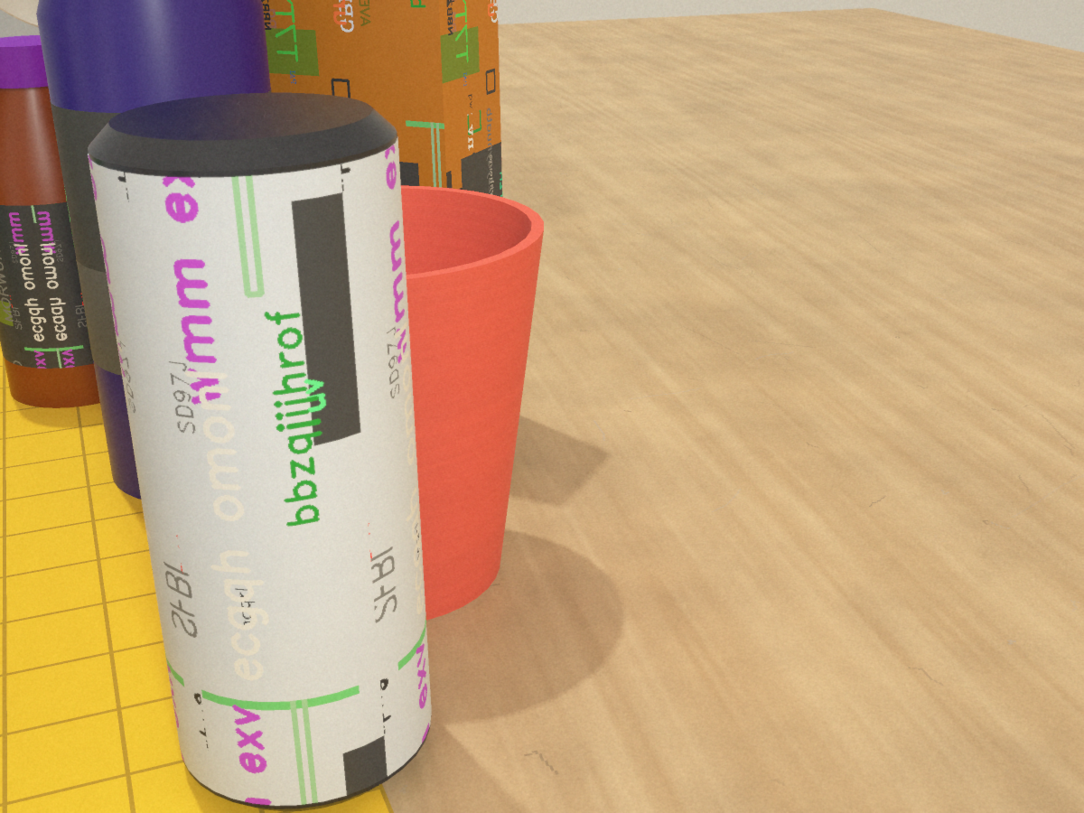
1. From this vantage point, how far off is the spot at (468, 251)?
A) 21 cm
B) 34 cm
B
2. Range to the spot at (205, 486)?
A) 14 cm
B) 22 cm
B
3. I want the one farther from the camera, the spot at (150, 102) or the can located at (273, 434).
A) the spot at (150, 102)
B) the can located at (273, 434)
A
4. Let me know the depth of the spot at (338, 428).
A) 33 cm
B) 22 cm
B
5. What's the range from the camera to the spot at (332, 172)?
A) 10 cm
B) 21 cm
B
